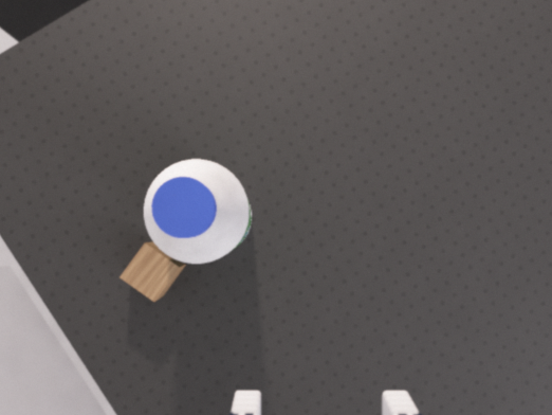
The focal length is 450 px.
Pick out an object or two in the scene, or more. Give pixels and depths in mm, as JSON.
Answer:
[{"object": "bottle", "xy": [197, 212], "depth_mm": 216}, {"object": "cube", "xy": [152, 271], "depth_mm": 334}]

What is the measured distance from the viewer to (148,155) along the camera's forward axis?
370 millimetres

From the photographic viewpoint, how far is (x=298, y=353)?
36.7cm

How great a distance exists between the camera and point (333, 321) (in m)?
0.369

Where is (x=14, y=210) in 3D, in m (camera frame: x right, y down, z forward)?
(-0.212, 0.002, 0.364)

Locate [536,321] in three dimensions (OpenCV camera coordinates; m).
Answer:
(0.222, 0.097, 0.376)

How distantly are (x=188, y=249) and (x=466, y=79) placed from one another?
0.284m

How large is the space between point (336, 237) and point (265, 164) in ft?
0.279

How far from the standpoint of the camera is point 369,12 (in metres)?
0.384

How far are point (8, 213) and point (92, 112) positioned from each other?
0.105 metres

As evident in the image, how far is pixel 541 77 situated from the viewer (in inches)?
15.22

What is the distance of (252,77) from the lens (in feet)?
1.237

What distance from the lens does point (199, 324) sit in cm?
36.5

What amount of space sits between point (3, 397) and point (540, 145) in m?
0.895

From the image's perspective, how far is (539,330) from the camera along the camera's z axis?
1.232 ft
